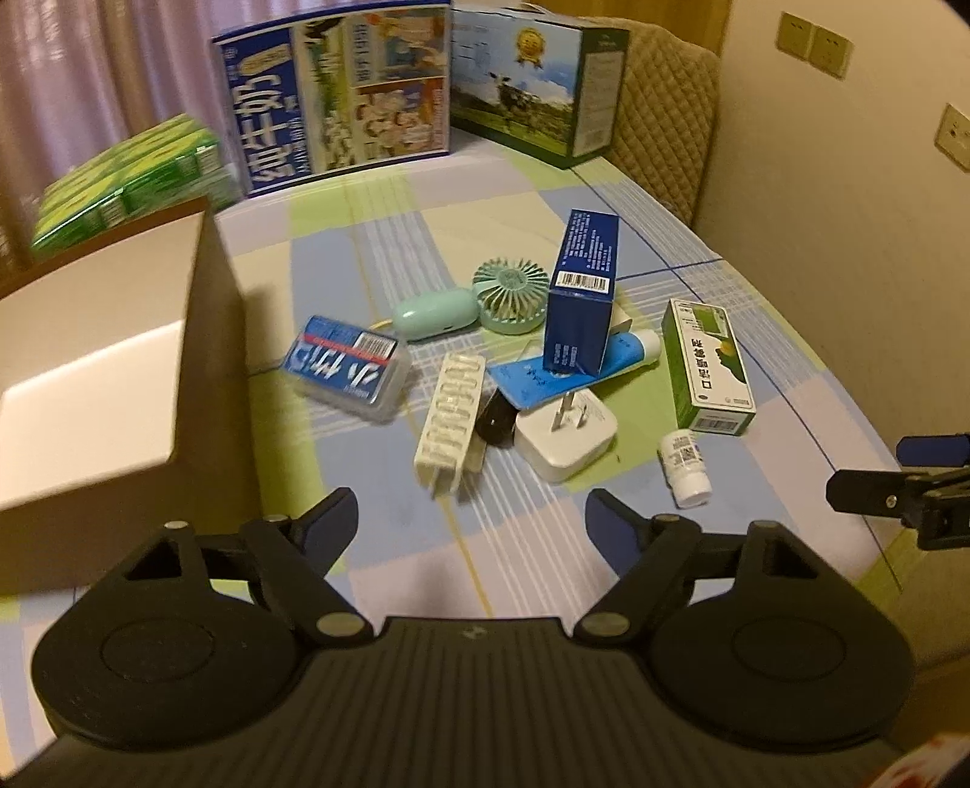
1. Drag the small white bottle at pixel (682, 460) horizontally toward the nearest side edge of the frame. Which of its sides is at the back, left or right? Return JSON.
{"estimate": "left"}
2. A hand reaching in from which edge of the photo is more likely to knock the brown box at pixel (126, 390), left or right? Return JSON.
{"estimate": "left"}
3. If the camera were pointing due north, would the fan be west or east of the small white bottle at pixel (682, 460)? Return JSON.
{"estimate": "west"}
4. Want the brown box at pixel (126, 390) closer to the image centre? Push it from which side, right or left? Return JSON.
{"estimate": "left"}
